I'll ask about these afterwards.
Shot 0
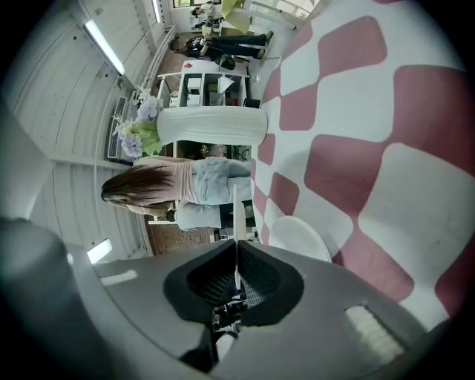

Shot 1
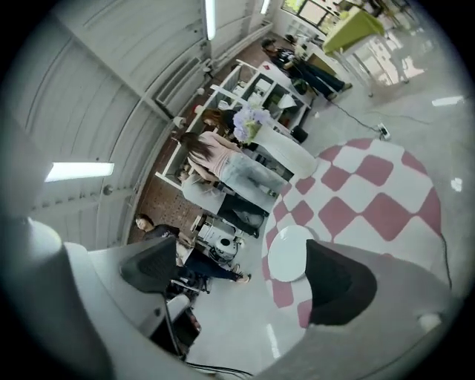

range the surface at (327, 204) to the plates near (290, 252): 0.16 m.
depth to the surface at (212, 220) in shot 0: 1.33 m.
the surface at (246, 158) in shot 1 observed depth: 1.07 m.
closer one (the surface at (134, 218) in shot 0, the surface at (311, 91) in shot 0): The surface at (311, 91) in shot 0.
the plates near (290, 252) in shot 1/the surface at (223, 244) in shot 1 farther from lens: The surface at (223, 244) in shot 1.
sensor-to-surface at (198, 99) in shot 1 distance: 2.23 m.
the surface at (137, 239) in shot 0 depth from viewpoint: 2.08 m.
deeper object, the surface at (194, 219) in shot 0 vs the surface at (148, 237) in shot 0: The surface at (148, 237) in shot 0.
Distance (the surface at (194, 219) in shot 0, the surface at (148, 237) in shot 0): 1.98 m.
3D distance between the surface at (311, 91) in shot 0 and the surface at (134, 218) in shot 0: 3.31 m.
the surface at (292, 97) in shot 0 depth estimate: 0.14 m.
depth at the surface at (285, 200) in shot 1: 0.42 m.
